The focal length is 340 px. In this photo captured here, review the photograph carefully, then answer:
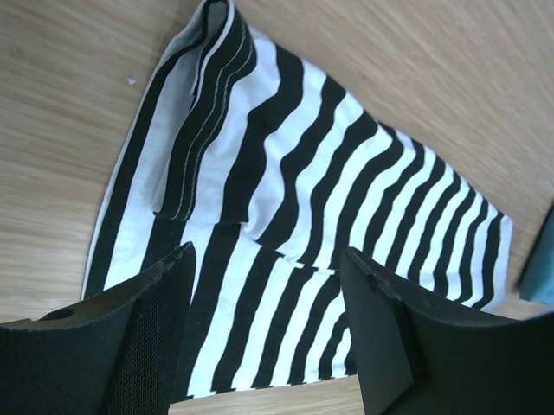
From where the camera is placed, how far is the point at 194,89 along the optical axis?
0.164 m

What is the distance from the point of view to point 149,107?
180 millimetres

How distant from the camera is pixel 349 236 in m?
0.283

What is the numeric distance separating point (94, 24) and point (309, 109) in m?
0.116

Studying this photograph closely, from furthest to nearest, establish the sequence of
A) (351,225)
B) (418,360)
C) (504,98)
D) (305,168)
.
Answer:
(504,98) > (351,225) > (305,168) > (418,360)

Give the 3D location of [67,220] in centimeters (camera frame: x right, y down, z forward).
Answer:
(-11.0, 0.6, 17.6)

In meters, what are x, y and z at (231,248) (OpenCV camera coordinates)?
(-0.032, 0.027, 0.232)

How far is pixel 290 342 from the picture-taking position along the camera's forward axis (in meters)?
0.295

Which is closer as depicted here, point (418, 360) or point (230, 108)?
point (418, 360)

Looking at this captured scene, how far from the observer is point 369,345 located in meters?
0.105

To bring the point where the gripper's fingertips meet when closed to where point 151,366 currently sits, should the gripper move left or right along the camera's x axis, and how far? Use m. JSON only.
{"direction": "left", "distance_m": 0.031}

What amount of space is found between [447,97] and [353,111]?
0.140m

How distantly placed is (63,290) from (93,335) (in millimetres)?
152

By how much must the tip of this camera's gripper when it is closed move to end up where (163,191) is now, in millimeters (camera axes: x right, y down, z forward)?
(-60, -28, 39)

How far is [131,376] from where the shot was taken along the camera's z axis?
0.078 metres

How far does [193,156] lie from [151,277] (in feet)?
0.339

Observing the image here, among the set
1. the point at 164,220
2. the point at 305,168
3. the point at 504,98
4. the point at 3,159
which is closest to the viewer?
the point at 3,159

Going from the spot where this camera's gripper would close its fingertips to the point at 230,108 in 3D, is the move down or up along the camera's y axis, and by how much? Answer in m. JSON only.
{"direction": "up", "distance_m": 0.072}

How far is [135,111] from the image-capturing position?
0.178 m

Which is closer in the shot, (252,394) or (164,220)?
(164,220)

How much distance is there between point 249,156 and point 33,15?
117mm

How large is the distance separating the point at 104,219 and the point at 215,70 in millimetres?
100

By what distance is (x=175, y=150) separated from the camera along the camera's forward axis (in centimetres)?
18.7

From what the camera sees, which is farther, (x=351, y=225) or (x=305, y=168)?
(x=351, y=225)

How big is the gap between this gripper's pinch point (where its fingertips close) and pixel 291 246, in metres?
0.087

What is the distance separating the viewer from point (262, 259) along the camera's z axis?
0.818 ft

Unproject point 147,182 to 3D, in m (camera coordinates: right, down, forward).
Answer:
(-0.074, -0.015, 0.192)
